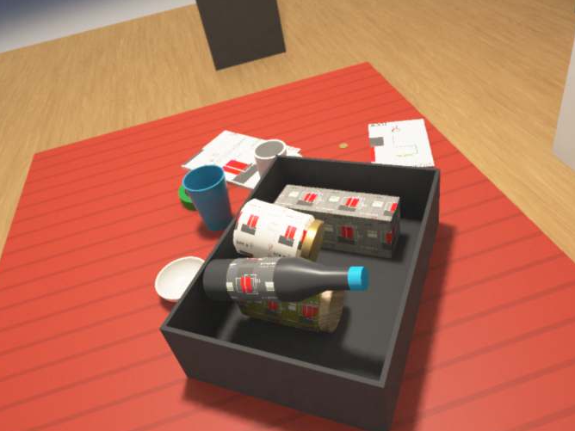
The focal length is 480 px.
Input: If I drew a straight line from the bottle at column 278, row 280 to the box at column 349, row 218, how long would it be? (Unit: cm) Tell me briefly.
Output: About 21.3 cm.
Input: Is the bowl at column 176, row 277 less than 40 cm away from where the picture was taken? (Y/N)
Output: N.
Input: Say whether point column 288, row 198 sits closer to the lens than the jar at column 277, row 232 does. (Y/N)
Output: N.
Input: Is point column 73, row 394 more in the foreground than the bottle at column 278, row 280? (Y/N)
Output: N.
